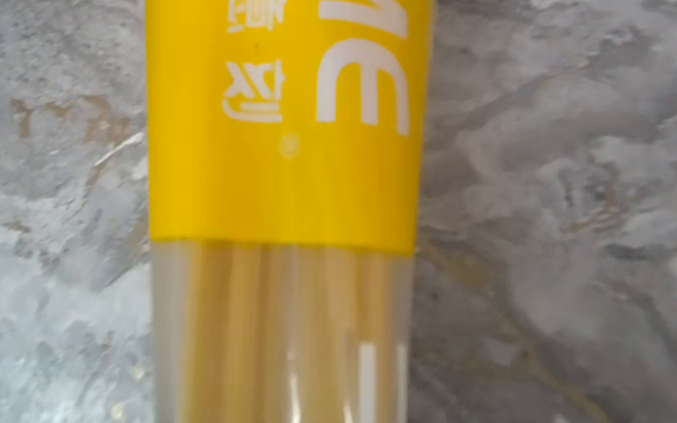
How far into the scene is point (537, 392), counting from the camera? -> Approximately 4.7 inches
Tell me the distance from the camera to point (359, 14). -> Approximately 2.9 inches
What's the camera's distance to point (20, 153)? -> Approximately 5.0 inches
how far away is point (114, 367) from the camera in this shot -> Approximately 4.8 inches
How far from the camera would you say point (432, 114) is? -> Approximately 5.0 inches
How far away from the viewer does point (25, 150) sit? -> Approximately 5.0 inches
